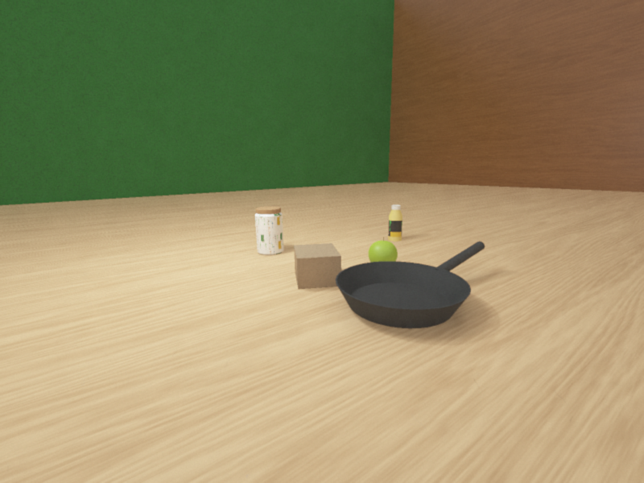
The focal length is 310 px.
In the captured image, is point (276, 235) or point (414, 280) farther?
point (276, 235)

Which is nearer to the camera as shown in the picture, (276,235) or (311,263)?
(311,263)

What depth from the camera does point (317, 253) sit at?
2.193ft

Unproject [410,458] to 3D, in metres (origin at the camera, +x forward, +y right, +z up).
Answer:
(0.271, 0.079, -0.192)

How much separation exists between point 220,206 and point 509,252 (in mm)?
1757

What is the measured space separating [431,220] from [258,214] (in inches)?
34.43

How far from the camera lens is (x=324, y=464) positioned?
0.876 feet

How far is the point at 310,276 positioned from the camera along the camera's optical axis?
2.125ft

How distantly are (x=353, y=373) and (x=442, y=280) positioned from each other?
12.58 inches

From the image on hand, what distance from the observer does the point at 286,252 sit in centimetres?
93.7

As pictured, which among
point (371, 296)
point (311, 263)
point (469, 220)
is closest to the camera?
point (371, 296)

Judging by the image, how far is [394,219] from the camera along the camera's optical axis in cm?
103.2

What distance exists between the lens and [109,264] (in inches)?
33.35

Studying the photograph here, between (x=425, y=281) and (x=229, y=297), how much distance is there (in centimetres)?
40.7

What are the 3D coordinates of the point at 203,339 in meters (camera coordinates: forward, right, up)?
(0.466, -0.181, -0.149)

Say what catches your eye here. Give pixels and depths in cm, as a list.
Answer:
- bottle (395, 224): 103.5 cm
- box (316, 265): 64.4 cm
- jar (269, 230): 88.3 cm
- pan (406, 291): 62.2 cm

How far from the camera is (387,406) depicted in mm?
329

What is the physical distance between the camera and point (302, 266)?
0.640m
